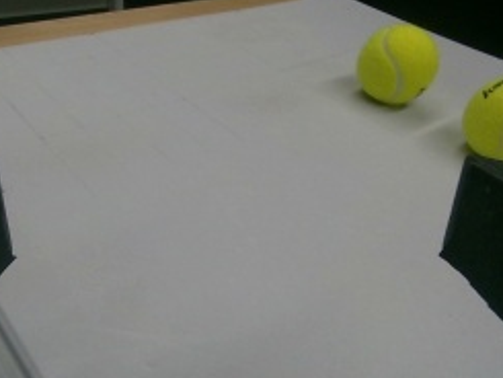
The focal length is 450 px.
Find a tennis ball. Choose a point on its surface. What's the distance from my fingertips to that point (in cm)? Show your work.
Where the fingertips would meet: at (227, 178), depth: about 10.8 cm
Tennis ball: at (399, 56), depth: about 35.9 cm
Ahead = object depth - fingertip depth = 35.9 - 10.8 = 25.1 cm
Right of the fingertips: about 15.0 cm
Down from the fingertips: about -10.9 cm
Straight-line distance = sqrt(ahead^2 + right^2 + down^2) = sqrt(25.1^2 + 15.0^2 + (-10.9)^2) = 31.2 cm
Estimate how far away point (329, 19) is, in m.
0.579
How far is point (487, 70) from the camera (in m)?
0.503
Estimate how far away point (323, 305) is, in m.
0.221
